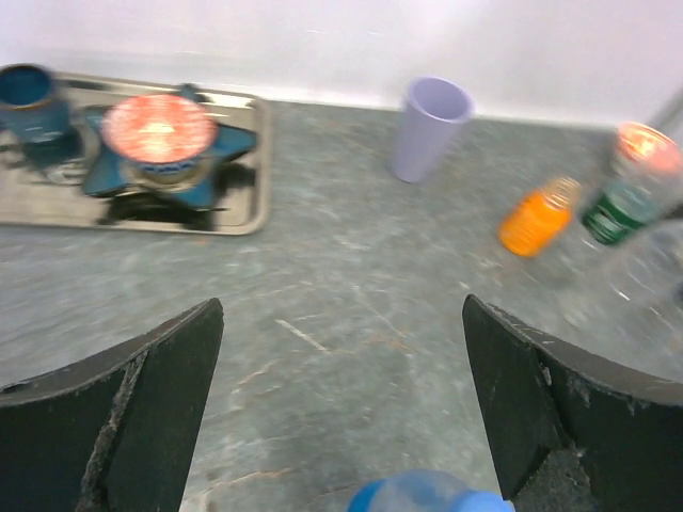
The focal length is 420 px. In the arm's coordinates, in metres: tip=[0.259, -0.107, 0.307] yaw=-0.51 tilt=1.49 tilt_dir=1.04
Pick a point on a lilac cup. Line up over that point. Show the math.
Lilac cup: at (425, 130)
Going straight down, the gripper lands at: (278, 457)
Gap right in the picture: about 0.140 m
Gap up in the picture: about 0.359 m
Picture right, in the arm's axes = (cos(yaw), sin(yaw)) = (cos(-0.51), sin(-0.51)) = (0.873, -0.488)
Picture up, in the arm's axes = (-sin(yaw), cos(yaw)) = (0.488, 0.873)
Move = gap right * picture right + gap up * picture up = 0.140 * (0.873, -0.488) + 0.359 * (0.488, 0.873) = (0.297, 0.245) m
New position = tip + move = (0.259, -0.107) + (0.297, 0.245) = (0.556, 0.138) m
Distance to move = sqrt(0.297^2 + 0.245^2) = 0.385 m
Lined up already (within 0.02 m)? 0.385 >= 0.02, so no
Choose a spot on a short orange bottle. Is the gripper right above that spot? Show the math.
Short orange bottle: at (541, 216)
Going straight down, the gripper lands at: (278, 457)
Gap right in the picture: about 0.295 m
Gap up in the picture: about 0.270 m
Picture right, in the arm's axes = (cos(yaw), sin(yaw)) = (cos(-0.51), sin(-0.51)) = (0.873, -0.488)
Picture up, in the arm's axes = (-sin(yaw), cos(yaw)) = (0.488, 0.873)
Move = gap right * picture right + gap up * picture up = 0.295 * (0.873, -0.488) + 0.270 * (0.488, 0.873) = (0.389, 0.092) m
New position = tip + move = (0.259, -0.107) + (0.389, 0.092) = (0.648, -0.015) m
Distance to move = sqrt(0.389^2 + 0.092^2) = 0.400 m
Lined up (within 0.02 m)? 0.400 >= 0.02, so no
